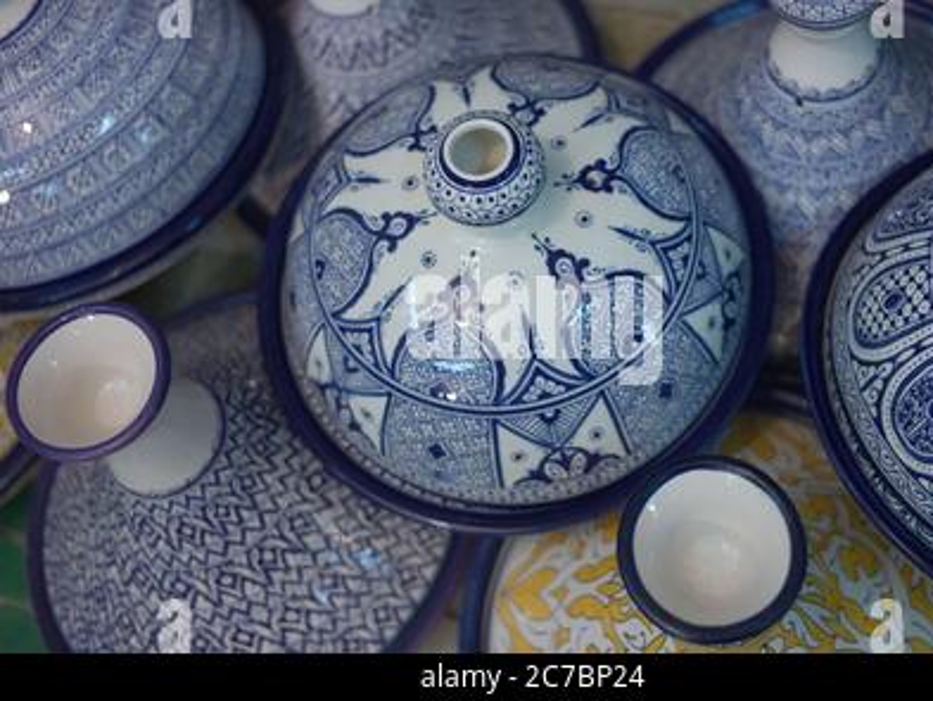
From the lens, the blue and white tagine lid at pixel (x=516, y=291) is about 36in away.
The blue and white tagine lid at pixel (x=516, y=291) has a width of 10in.
